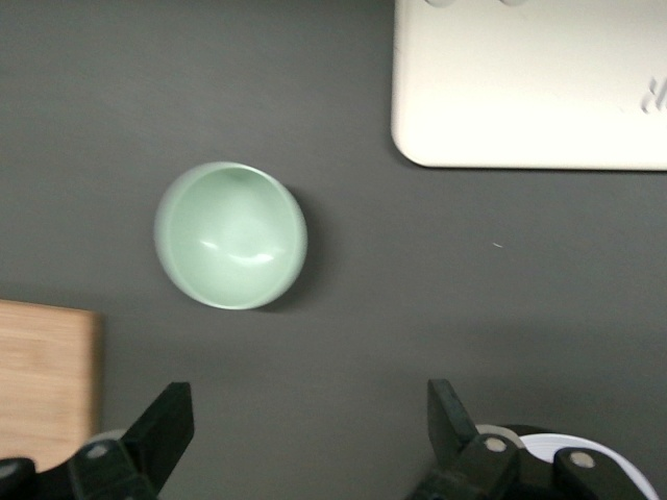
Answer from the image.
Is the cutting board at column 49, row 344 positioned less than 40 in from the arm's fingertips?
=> Yes
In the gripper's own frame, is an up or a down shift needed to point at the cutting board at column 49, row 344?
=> Down
